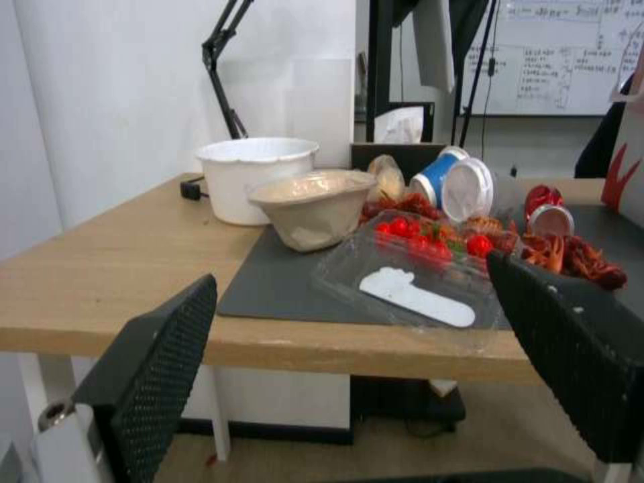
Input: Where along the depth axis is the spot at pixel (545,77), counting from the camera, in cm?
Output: 242.0 centimetres or so.
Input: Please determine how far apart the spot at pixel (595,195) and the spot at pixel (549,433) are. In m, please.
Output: About 0.815 metres.
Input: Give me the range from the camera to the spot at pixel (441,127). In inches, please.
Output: I'd estimate 105.8 inches.
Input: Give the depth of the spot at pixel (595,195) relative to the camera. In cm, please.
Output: Approximately 72.1 centimetres.
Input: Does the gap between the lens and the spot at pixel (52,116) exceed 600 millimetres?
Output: yes
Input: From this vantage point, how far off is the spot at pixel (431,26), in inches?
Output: Maybe 52.3 inches.
